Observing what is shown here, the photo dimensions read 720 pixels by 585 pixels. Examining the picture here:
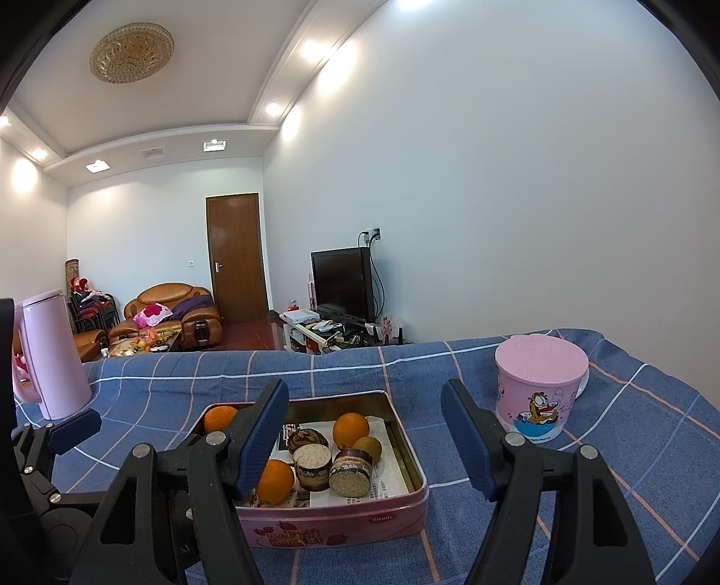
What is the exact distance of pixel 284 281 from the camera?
3.575 m

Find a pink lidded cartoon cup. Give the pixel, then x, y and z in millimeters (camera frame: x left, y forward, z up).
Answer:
(538, 389), at (-153, 200, -70)

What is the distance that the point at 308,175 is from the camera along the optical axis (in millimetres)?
2440

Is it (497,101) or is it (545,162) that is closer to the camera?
(545,162)

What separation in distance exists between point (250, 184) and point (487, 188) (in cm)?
416.8

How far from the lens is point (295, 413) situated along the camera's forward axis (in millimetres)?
280

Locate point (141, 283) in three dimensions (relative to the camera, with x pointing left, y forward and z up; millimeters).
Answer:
(3341, 3168, 396)

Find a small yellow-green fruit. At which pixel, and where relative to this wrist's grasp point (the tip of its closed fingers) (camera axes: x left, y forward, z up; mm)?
[367, 449], offset (-3, 93, -86)

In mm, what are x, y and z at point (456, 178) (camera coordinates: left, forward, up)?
(-417, 1084, 584)

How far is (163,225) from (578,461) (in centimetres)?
469.2

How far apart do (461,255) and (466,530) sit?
114.7 centimetres

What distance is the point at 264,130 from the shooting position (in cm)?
306.7

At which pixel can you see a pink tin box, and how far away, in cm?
(419, 500), 14.2 cm

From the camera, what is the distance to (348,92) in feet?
5.418

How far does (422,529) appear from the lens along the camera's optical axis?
15.0 cm

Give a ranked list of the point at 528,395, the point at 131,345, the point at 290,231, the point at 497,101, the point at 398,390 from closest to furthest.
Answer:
the point at 528,395
the point at 398,390
the point at 497,101
the point at 131,345
the point at 290,231

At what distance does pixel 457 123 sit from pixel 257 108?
9.158ft

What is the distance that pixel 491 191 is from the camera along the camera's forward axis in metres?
0.949

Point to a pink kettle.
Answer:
(44, 356)

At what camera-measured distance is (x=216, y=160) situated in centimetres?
359.4

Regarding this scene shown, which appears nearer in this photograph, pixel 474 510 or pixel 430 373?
pixel 474 510
